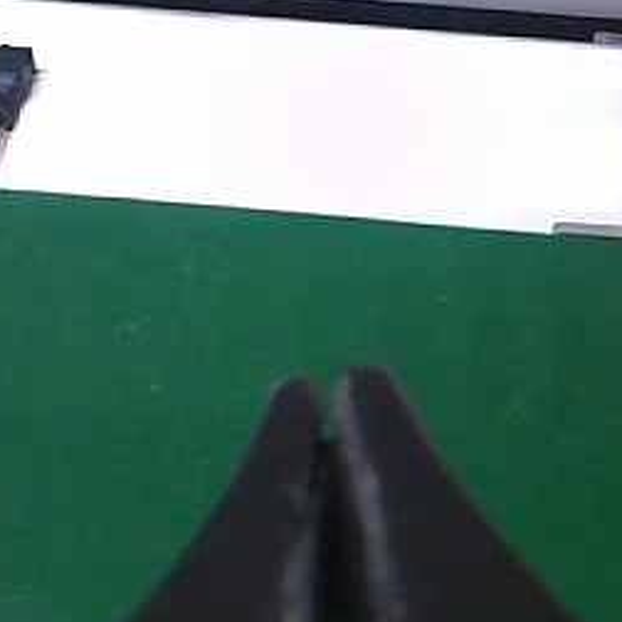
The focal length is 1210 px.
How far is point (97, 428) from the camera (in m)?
0.34
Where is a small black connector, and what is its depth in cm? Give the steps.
Position in the image: (8, 75)
Edge pixels: (8, 45), (8, 129)
Apparent size = 129 - 45 = 84 px
Real size ≈ 3.8 cm
Depth = focal length × real size / apparent size = 1210 × 3.8 / 84 = 54.7 cm
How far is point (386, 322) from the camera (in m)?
0.36
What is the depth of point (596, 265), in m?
0.37
